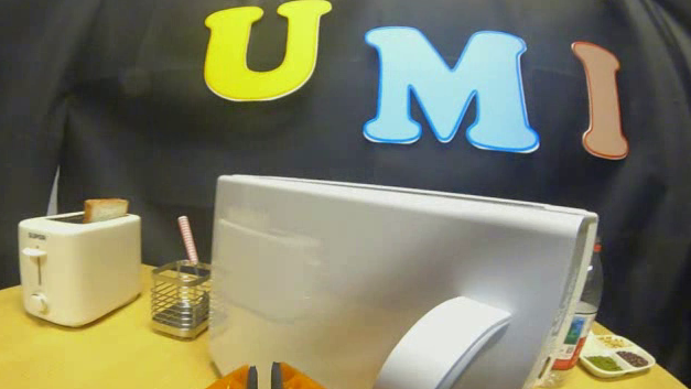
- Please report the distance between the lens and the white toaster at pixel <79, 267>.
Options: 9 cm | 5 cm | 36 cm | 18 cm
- 36 cm
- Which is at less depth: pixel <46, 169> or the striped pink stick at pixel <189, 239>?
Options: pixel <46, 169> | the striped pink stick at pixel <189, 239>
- the striped pink stick at pixel <189, 239>
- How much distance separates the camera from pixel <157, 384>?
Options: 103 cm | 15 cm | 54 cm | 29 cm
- 29 cm
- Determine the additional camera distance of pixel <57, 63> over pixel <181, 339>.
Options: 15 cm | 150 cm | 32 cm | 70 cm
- 32 cm
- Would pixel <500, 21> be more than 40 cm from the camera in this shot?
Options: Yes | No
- Yes
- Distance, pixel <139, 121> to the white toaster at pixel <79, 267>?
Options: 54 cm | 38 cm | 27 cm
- 54 cm
